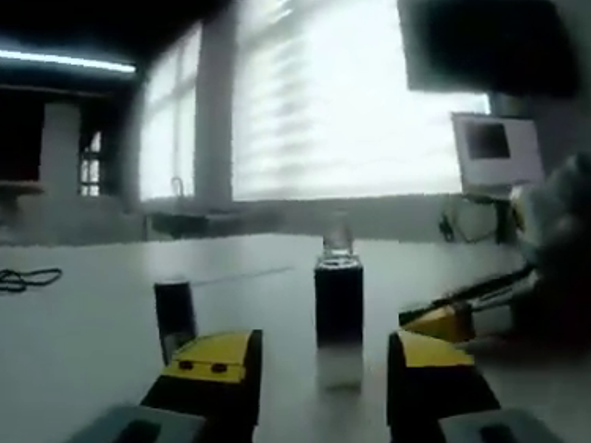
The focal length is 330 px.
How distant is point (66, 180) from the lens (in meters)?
3.924

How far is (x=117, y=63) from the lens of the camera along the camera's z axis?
11.366 ft

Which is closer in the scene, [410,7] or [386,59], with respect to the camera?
[410,7]

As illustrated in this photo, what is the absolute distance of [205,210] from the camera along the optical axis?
2851 mm

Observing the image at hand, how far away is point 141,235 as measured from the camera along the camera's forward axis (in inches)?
102.17

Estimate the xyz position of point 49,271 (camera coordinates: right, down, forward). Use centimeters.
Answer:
(-55.7, 12.8, 60.4)

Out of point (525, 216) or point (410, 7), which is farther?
point (410, 7)

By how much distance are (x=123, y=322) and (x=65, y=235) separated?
42.34 inches

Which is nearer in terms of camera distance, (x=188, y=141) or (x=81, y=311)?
(x=81, y=311)

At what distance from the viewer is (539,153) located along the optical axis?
36.25 inches

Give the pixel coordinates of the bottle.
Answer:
(339, 323)

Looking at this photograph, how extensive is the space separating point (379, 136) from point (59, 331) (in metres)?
1.501

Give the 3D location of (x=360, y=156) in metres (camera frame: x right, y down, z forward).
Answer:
(0.322, -0.321, 1.628)

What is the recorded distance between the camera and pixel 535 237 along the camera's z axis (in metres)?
0.200

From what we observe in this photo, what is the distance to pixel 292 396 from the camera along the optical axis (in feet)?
0.747

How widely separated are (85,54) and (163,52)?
104.3 centimetres

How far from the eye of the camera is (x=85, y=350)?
0.274 metres

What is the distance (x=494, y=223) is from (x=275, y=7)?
2043mm
